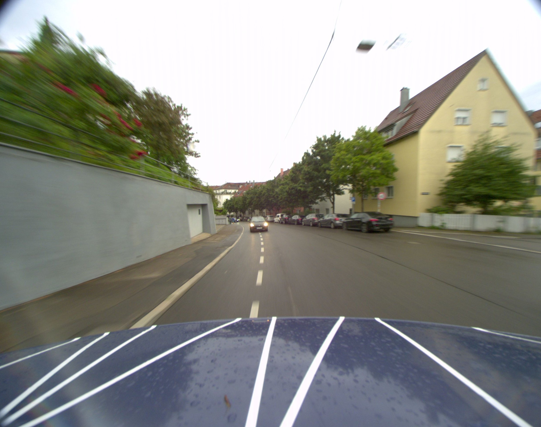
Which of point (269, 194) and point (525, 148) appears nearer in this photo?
point (525, 148)

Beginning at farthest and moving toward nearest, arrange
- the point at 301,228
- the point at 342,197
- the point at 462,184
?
1. the point at 342,197
2. the point at 301,228
3. the point at 462,184

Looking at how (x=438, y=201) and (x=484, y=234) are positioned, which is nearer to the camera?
(x=484, y=234)

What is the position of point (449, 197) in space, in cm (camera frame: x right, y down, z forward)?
(1297, -117, 1429)

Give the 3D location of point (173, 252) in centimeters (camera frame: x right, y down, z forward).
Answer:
(-420, 168, 873)

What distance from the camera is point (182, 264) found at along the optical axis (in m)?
6.89

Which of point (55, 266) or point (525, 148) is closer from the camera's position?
point (55, 266)

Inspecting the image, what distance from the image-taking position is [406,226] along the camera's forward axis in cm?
1655

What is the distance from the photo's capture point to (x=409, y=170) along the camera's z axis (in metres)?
16.1

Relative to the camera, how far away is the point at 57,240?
421 cm

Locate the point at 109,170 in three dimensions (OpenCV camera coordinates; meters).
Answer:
(-5.04, -1.33, 6.45)

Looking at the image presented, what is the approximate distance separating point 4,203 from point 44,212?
1.94 ft

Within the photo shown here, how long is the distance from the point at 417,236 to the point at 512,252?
419 centimetres

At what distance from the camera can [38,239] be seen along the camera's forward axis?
3865 mm

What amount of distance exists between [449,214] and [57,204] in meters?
18.8

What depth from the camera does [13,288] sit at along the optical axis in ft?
11.3

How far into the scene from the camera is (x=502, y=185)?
37.8ft

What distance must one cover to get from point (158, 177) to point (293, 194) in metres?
26.3

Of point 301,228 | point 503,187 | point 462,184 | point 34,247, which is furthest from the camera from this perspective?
point 301,228

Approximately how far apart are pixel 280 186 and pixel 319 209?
13.6m

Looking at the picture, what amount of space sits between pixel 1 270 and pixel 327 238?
11.4 meters

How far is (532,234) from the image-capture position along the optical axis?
12.4 meters

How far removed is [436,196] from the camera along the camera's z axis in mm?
15330
